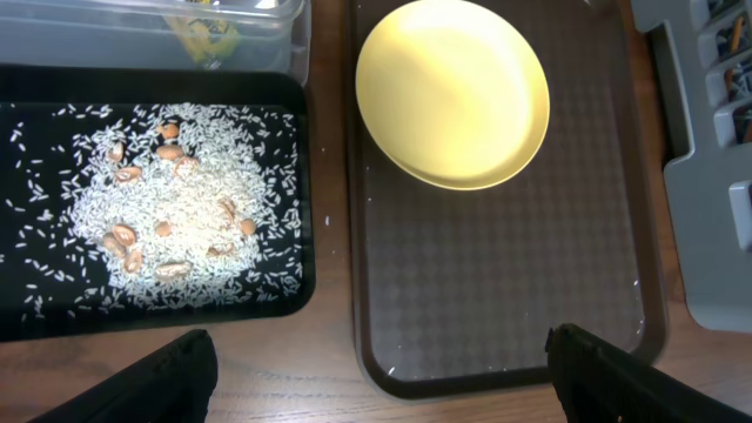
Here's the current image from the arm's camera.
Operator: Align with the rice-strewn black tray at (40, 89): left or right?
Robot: Left.
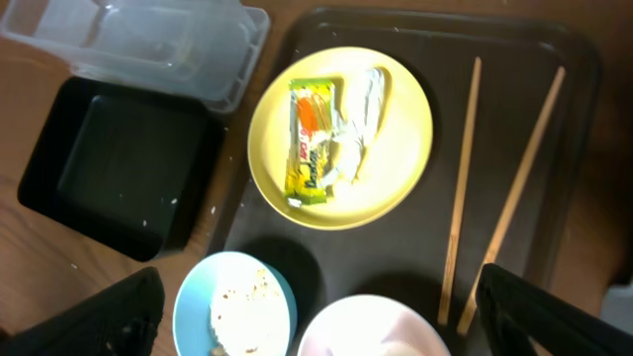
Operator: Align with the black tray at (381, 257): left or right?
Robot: Right.
